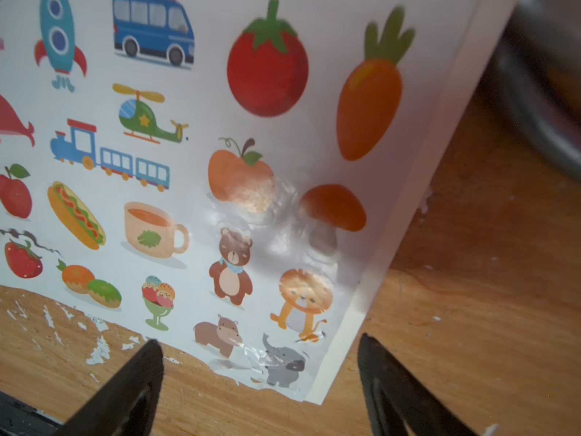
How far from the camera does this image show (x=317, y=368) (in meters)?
0.153

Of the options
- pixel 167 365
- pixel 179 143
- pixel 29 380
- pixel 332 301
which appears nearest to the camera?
pixel 179 143

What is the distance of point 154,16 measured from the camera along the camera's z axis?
0.093m

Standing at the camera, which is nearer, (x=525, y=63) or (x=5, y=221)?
(x=525, y=63)

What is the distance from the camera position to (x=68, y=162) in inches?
4.75

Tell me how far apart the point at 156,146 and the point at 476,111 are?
0.451ft

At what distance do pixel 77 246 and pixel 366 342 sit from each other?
6.81 inches

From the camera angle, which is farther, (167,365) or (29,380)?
(29,380)

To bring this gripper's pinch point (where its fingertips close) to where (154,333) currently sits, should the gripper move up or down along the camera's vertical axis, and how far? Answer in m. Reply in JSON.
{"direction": "down", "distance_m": 0.026}

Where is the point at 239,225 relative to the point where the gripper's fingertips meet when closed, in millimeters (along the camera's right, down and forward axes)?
(-16, -45, 29)

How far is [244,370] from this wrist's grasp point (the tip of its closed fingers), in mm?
83

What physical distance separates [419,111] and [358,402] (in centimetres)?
15.5

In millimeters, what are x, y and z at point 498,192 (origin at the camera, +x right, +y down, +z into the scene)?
(84, -10, 111)

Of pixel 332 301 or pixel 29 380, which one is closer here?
pixel 332 301

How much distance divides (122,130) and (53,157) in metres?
0.050

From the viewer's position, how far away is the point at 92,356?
0.180 m

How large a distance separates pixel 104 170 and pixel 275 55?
0.340ft

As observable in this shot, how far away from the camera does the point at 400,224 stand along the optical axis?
119 mm

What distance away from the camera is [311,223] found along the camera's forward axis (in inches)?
4.79

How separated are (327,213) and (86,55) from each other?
0.132 m

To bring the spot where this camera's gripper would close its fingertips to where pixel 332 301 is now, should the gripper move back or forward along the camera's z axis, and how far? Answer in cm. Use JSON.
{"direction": "forward", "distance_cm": 4.1}

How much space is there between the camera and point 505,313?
0.420 feet

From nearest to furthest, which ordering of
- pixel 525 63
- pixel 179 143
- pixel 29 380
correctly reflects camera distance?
pixel 525 63 < pixel 179 143 < pixel 29 380

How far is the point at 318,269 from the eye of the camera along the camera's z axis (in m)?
0.130

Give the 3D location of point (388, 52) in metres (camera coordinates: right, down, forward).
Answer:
(0.035, -0.056, 0.093)

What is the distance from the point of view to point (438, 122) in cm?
10.2

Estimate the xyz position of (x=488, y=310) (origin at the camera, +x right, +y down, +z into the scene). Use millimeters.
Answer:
(92, 41, 129)
